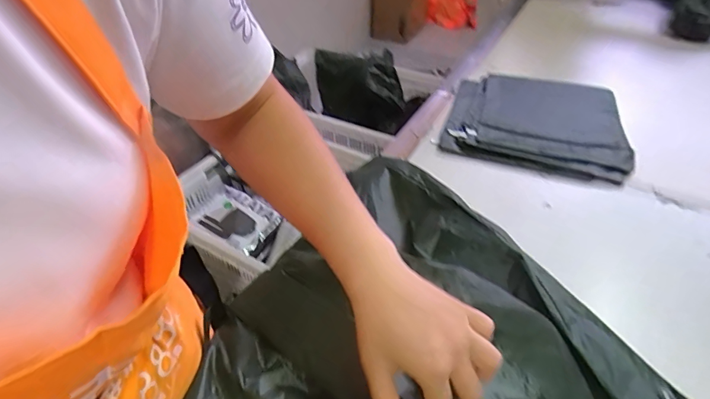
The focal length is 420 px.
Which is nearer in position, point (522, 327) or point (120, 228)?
point (120, 228)

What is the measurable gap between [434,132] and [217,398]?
1.915ft

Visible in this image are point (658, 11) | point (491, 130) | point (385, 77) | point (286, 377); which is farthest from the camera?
point (385, 77)

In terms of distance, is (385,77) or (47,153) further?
(385,77)

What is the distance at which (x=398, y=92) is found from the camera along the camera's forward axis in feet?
6.09

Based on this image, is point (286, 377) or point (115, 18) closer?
point (115, 18)

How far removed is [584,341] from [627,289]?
0.21 m

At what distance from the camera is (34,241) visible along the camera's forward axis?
0.17 m

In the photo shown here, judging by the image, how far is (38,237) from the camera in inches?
6.89

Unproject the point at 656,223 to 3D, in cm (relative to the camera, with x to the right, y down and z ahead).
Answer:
(44.7, 3.6, 61.9)

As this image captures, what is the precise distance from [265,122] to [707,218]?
0.66m

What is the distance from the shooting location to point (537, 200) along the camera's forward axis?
2.112ft

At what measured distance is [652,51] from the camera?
1.26 metres

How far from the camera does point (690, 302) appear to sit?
58.9 cm

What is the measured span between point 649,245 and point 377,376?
1.688 ft

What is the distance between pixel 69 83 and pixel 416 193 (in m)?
0.49

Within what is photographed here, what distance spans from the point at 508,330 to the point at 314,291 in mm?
210

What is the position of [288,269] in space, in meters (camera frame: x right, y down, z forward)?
(-0.079, 0.083, 0.495)

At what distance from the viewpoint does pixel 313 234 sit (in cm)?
33.8

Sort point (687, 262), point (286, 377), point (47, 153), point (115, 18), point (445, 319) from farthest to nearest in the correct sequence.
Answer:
point (687, 262) → point (286, 377) → point (445, 319) → point (115, 18) → point (47, 153)

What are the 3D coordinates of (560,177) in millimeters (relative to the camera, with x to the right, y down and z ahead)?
(338, -36, 688)

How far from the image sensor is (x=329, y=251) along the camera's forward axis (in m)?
0.33

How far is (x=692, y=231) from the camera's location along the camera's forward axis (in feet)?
1.97
